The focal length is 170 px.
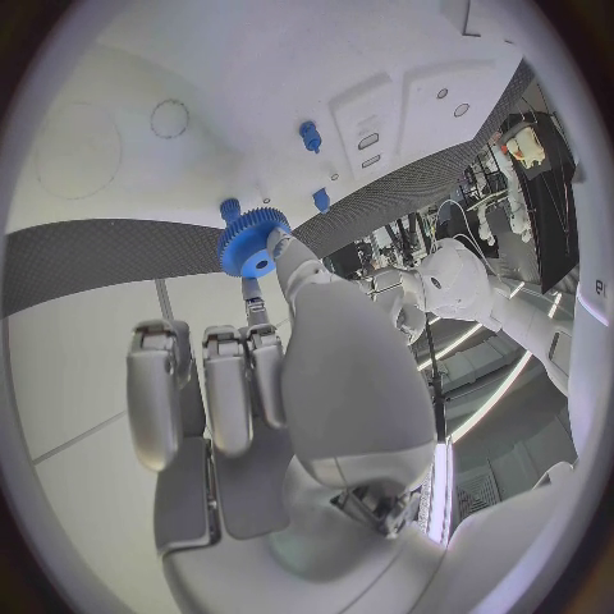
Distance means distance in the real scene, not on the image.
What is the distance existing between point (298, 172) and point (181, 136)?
123mm

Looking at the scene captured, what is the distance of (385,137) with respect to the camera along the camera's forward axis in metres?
0.140

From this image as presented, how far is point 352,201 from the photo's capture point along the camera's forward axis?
0.300 metres

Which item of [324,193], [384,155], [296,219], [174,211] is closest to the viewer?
[174,211]

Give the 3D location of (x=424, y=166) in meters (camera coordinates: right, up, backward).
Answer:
(0.222, 0.202, -0.226)

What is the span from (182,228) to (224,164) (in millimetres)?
91

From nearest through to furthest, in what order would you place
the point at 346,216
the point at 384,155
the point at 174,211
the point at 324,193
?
the point at 174,211
the point at 384,155
the point at 324,193
the point at 346,216

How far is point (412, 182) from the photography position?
284 millimetres

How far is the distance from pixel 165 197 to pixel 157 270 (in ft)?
0.502

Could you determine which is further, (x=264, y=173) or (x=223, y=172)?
(x=264, y=173)

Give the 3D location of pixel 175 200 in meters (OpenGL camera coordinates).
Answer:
(-0.115, 0.078, -0.123)

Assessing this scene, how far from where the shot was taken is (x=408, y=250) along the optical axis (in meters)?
0.672

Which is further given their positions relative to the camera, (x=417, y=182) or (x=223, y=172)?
(x=417, y=182)

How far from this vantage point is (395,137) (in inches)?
5.57

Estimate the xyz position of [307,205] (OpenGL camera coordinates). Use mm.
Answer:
(10, 126, -250)

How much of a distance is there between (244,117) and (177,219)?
0.377ft

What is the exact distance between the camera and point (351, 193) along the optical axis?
26.1cm

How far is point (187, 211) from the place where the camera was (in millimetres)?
146

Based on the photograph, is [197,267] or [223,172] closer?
[223,172]

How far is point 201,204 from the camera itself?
0.148 meters

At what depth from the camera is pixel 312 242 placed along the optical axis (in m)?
0.463

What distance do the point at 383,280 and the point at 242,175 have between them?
0.218m
